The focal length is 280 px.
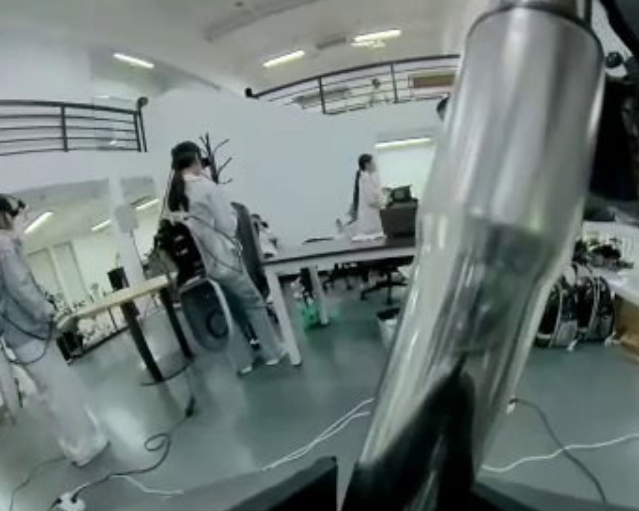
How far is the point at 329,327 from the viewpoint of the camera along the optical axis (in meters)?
2.501

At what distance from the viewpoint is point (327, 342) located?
87.03 inches

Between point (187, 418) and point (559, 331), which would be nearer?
point (559, 331)

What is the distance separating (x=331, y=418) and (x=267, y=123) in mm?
4270

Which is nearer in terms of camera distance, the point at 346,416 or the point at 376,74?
the point at 346,416

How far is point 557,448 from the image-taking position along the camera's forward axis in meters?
0.680

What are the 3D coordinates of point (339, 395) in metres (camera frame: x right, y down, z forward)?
(0.086, 0.780, 1.473)

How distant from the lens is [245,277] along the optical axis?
79.33 inches

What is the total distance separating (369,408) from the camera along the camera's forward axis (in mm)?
1289

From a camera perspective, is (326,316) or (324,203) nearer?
(326,316)

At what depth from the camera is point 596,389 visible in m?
0.874

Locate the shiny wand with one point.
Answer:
(451, 286)

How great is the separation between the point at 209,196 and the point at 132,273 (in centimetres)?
430.7

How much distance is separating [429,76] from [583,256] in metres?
5.075

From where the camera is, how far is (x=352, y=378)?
1.617 meters

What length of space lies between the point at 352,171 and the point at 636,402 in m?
4.185

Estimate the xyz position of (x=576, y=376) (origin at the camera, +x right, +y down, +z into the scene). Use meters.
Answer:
(1.357, 0.591, 1.022)

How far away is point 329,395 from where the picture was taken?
4.909 ft
